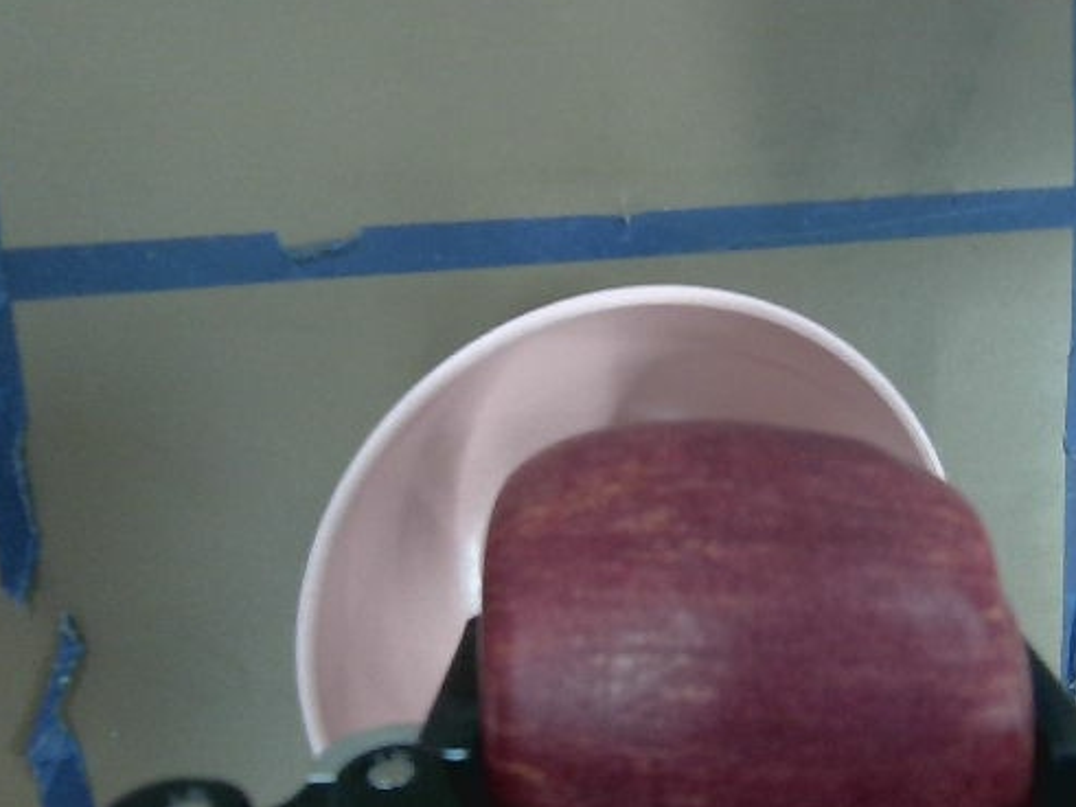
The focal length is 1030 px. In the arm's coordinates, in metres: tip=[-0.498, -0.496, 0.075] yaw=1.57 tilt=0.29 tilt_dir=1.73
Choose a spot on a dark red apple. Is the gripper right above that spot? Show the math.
Dark red apple: pixel (757, 678)
Spot straight below the gripper: (738, 670)
Error right in the image ≈ -0.013 m
Error up in the image ≈ 0.018 m
Image right, in the arm's axes = (cos(yaw), sin(yaw)) = (cos(1.57), sin(1.57)) = (0.001, 1.000)
Image up, in the arm's axes = (-sin(yaw), cos(yaw)) = (-1.000, 0.001)
Move = error right · image right + error up · image up = -0.013 · (0.001, 1.000) + 0.018 · (-1.000, 0.001) = (-0.018, -0.013) m
Goal = tip + move = (-0.498, -0.496) + (-0.018, -0.013) = (-0.516, -0.509) m
Distance to move = √((-0.018)² + (-0.013)²) = 0.022 m
Lined up (within 0.02 m)? 0.022 ≥ 0.02, so no
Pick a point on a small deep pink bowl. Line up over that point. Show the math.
Small deep pink bowl: pixel (630, 354)
Spot straight below the gripper: (738, 670)
Error right in the image ≈ 0.000 m
Error up in the image ≈ 0.044 m
Image right, in the arm's axes = (cos(yaw), sin(yaw)) = (cos(1.57), sin(1.57)) = (0.001, 1.000)
Image up, in the arm's axes = (-sin(yaw), cos(yaw)) = (-1.000, 0.001)
Move = error right · image right + error up · image up = 0.000 · (0.001, 1.000) + 0.044 · (-1.000, 0.001) = (-0.044, 0.000) m
Goal = tip + move = (-0.498, -0.496) + (-0.044, 0.000) = (-0.542, -0.496) m
Distance to move = √((-0.044)² + 0.000²) = 0.044 m
Lined up already (within 0.02 m)? 0.044 ≥ 0.02, so no
